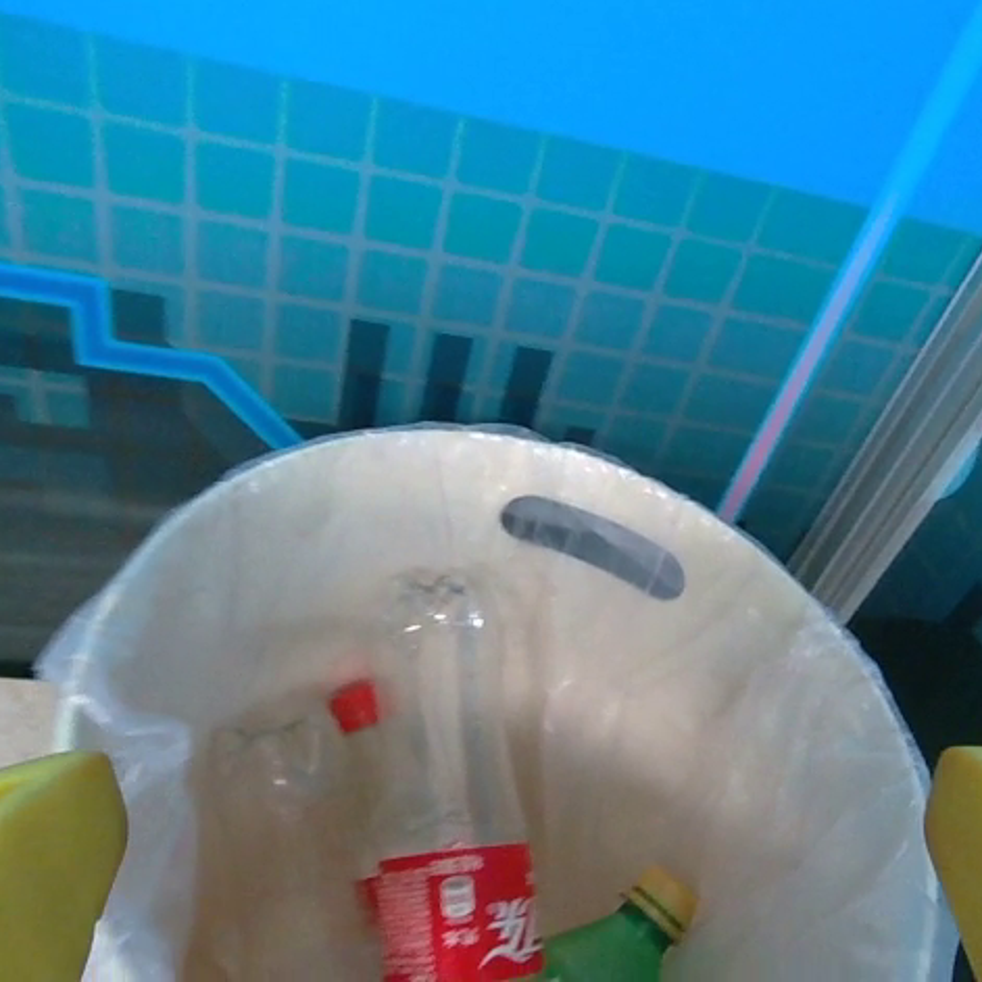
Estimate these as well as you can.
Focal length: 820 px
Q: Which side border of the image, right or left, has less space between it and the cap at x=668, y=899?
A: right
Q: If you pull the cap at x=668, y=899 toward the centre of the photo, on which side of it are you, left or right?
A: left
